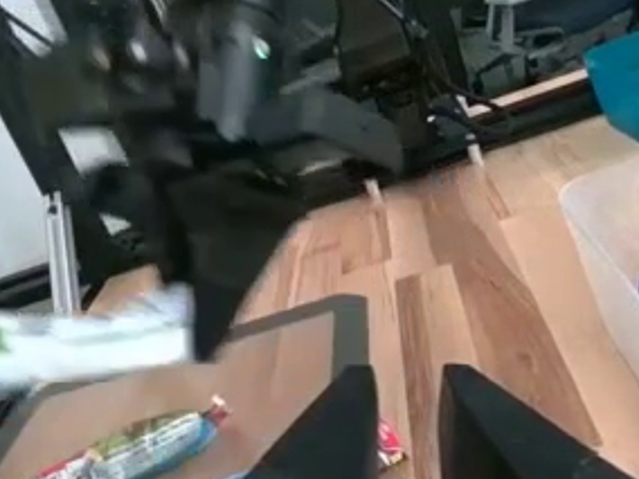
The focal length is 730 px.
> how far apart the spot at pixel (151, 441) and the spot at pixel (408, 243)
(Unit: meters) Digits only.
0.278
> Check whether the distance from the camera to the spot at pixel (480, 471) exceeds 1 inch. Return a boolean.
True
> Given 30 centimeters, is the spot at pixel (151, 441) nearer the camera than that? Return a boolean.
False
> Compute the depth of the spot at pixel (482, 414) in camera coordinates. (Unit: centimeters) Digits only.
8.4
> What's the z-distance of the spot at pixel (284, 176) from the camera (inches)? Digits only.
12.2
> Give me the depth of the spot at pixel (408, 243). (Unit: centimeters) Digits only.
61.0
